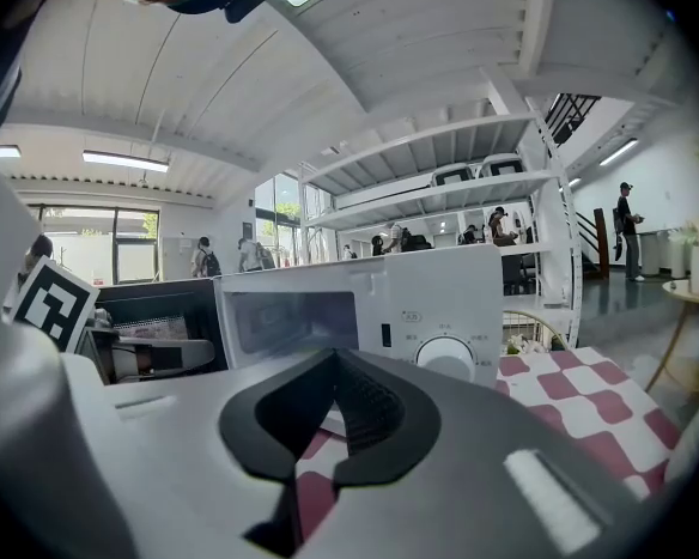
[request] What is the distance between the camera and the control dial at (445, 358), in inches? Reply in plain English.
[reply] The control dial at (445, 358) lies at roughly 4.0 inches from the camera.
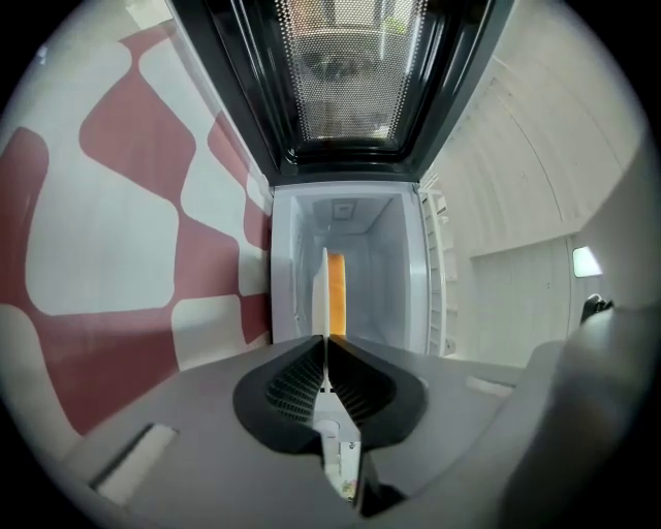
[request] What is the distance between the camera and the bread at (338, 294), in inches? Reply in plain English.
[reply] The bread at (338, 294) lies at roughly 5.4 inches from the camera.
